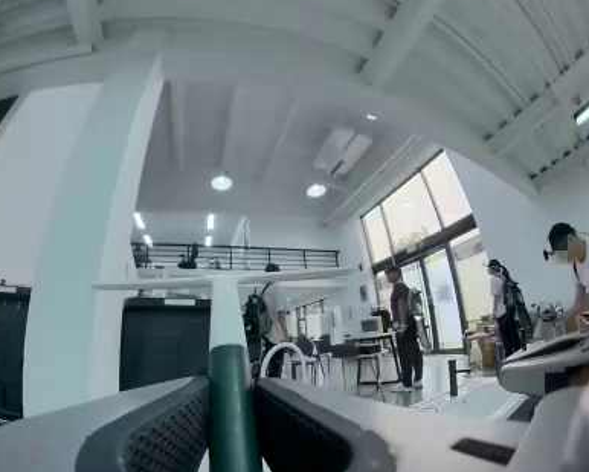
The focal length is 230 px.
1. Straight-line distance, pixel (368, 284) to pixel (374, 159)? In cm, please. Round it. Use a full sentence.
A string stretched from pixel (368, 284) to pixel (374, 159) would measure 344cm.
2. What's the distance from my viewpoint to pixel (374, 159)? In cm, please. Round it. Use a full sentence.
From where the picture was taken, pixel (374, 159) is about 603cm away.
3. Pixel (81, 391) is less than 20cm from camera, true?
No.
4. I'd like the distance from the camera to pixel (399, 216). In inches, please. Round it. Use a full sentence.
The range from the camera to pixel (399, 216) is 253in.
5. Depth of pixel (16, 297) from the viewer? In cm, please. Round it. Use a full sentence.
In camera coordinates, pixel (16, 297) has a depth of 45cm.
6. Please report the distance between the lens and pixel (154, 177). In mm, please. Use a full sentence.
Along the camera's viewing axis, pixel (154, 177) is 5697mm out.
